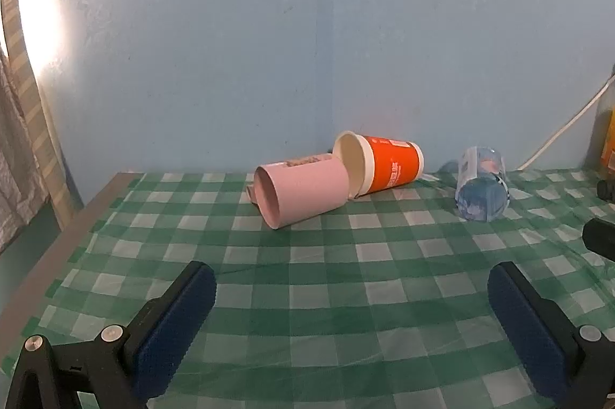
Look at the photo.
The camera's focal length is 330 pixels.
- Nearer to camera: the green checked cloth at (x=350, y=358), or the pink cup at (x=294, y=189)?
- The green checked cloth
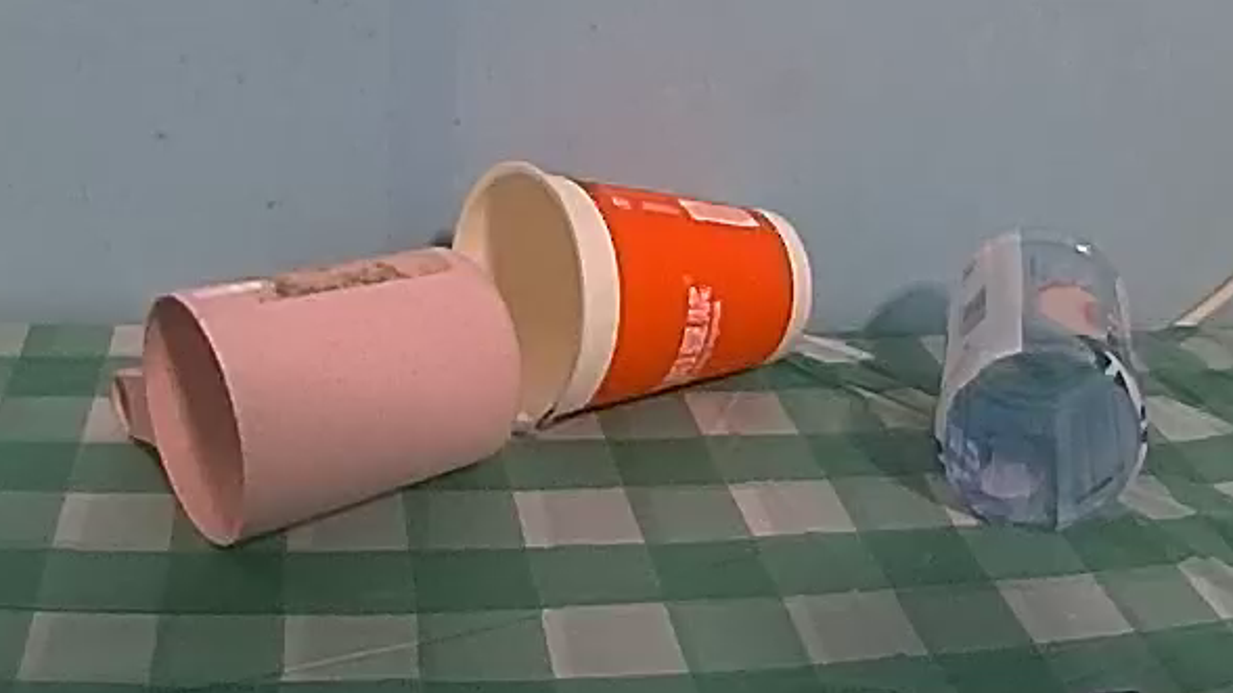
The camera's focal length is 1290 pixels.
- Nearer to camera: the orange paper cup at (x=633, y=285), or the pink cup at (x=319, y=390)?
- The pink cup
